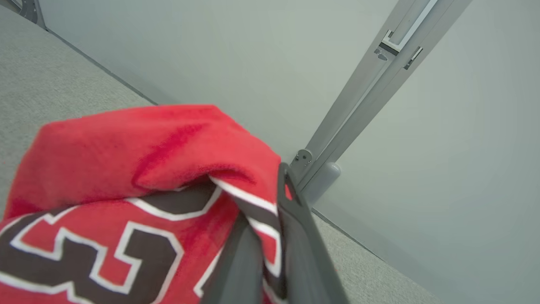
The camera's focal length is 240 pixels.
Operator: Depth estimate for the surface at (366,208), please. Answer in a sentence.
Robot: The distance between the lens and the surface at (366,208) is 0.539m.
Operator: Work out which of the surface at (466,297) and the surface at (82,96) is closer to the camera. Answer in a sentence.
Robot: When the surface at (466,297) and the surface at (82,96) are compared by distance to the camera, the closer is the surface at (82,96).
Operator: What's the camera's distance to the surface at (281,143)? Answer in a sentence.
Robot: The camera depth at the surface at (281,143) is 0.541m.
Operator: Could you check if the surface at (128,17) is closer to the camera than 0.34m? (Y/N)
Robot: N.
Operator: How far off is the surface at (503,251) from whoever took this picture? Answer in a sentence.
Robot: Looking through the camera, the surface at (503,251) is about 0.441m away.
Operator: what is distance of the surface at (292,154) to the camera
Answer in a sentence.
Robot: Looking through the camera, the surface at (292,154) is about 0.547m away.
